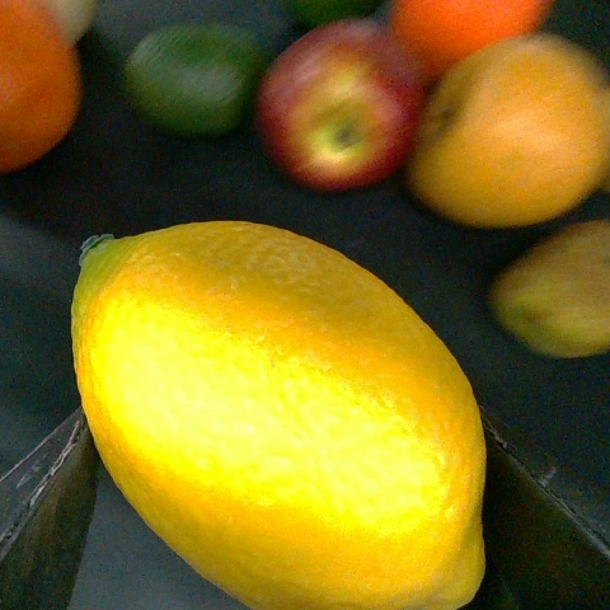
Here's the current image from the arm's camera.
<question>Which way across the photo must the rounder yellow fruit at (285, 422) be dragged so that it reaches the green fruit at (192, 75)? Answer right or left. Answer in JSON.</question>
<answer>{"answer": "left"}</answer>
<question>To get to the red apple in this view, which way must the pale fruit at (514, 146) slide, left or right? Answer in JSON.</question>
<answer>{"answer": "left"}</answer>
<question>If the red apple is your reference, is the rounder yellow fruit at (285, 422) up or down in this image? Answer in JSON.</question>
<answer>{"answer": "down"}</answer>
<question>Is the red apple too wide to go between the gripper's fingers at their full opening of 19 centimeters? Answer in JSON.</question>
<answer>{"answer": false}</answer>
